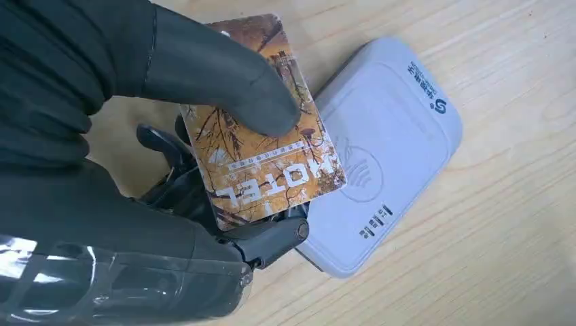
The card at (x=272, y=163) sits 12 centimeters from the camera.
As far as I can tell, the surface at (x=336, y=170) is 13 centimeters from the camera.
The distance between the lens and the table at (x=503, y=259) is 24 centimeters.
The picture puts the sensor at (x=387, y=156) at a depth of 16 centimeters.
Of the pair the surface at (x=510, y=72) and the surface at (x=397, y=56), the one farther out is the surface at (x=510, y=72).
